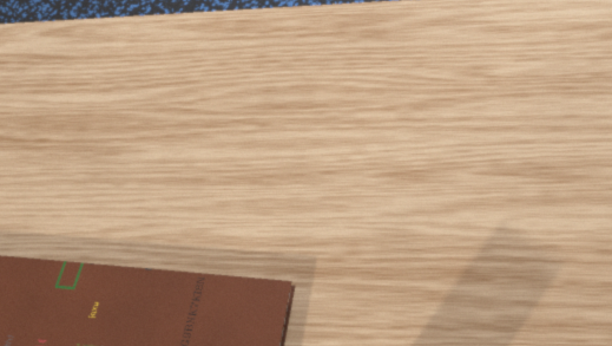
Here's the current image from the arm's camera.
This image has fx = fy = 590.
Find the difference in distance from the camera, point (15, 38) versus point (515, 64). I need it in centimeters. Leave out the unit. 11.5
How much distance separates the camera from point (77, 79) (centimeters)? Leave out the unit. 45.7
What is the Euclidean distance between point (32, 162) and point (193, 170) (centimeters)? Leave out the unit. 12.0
